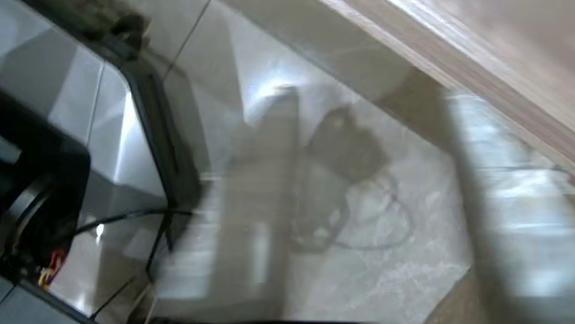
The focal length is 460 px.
Which one's nearer, pixel [162, 216] or the pale marble floor tiles seen at [377, 271]? Return JSON. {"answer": "pixel [162, 216]"}
Which of pixel [297, 24] and pixel [459, 274] is at the greater distance from the camera? Return JSON. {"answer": "pixel [459, 274]"}
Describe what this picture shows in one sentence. A blurry view from a gripper shows its two pale jaws over a shiny, light-coloured tiled floor, with a black-framed object and dark cables on the left and a wood-look surface at the upper right.
What's the as-the-crow-flies distance from pixel [208, 33] to the pale marble floor tiles seen at [377, 271]? [inches] Return JSON. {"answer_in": 18.1}
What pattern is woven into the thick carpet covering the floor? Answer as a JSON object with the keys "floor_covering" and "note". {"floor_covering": "shiny pale tiles", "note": "The floor is tiled, with no thick carpet covering it."}
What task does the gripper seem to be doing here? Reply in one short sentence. It seems to be moving over a tiled floor, though the exact task isn't clear.
